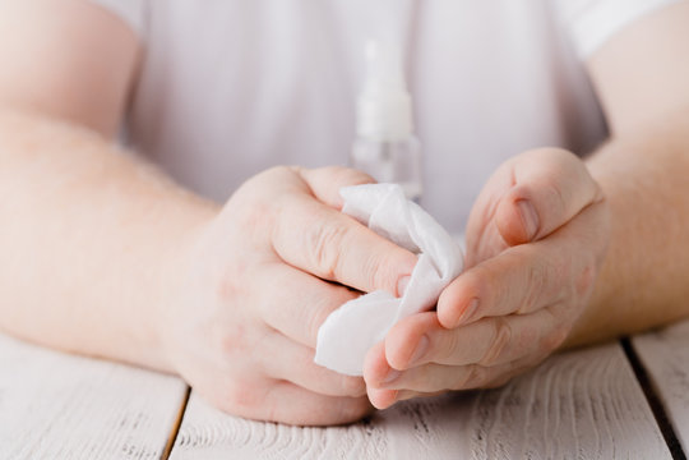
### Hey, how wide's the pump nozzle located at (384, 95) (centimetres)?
Approximately 2.8 cm.

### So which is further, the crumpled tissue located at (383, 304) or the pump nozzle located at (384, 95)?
That would be the pump nozzle.

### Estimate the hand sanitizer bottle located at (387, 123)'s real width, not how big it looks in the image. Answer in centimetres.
About 3.1 cm, judging by the image.

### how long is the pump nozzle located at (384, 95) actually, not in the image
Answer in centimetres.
I make the pump nozzle located at (384, 95) about 5.5 cm.

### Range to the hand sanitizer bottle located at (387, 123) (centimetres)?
I'd estimate 73.8 cm.

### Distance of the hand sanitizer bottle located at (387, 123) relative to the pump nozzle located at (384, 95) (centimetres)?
I'd say 1.6 cm.

